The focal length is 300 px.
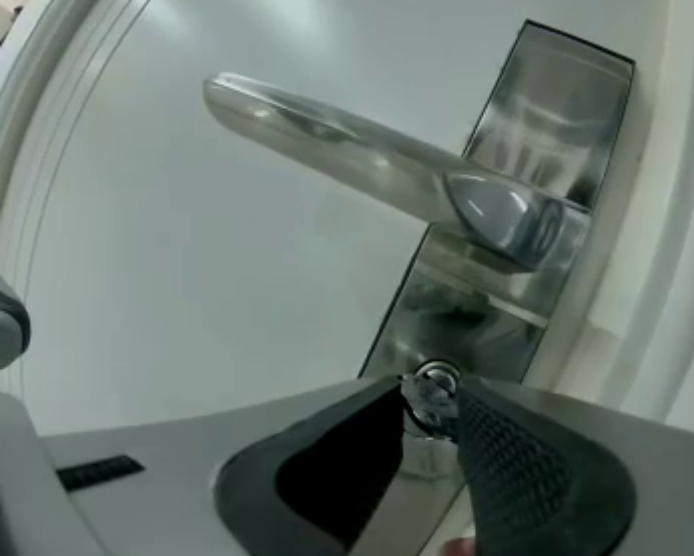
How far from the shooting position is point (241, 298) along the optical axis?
174 millimetres

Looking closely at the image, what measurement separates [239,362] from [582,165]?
20.4 cm

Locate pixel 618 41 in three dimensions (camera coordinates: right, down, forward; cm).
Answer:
(14.3, -12.9, 9.0)

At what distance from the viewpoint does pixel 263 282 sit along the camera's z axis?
0.168 m

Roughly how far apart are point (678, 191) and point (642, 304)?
0.157ft

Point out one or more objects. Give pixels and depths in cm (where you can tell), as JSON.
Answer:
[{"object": "lock", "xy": [452, 314], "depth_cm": 12.0}, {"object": "key", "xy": [432, 390]}, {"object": "handle", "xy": [345, 143], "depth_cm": 7.8}, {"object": "white door", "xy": [145, 219]}]

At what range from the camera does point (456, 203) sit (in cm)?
6.7

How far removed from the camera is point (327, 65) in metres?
0.158

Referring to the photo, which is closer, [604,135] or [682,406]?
[682,406]

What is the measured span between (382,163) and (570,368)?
11.4cm

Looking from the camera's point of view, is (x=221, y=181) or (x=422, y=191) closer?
(x=422, y=191)

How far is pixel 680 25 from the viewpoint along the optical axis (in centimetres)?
6.2

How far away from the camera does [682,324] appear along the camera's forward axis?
66 mm

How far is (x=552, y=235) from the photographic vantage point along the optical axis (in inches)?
2.56

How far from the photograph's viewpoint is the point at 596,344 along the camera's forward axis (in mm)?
94

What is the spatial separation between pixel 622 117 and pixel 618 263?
0.246 ft

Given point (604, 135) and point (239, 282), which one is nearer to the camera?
point (604, 135)

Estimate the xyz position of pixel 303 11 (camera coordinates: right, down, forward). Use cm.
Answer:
(-4.2, -18.2, 16.8)
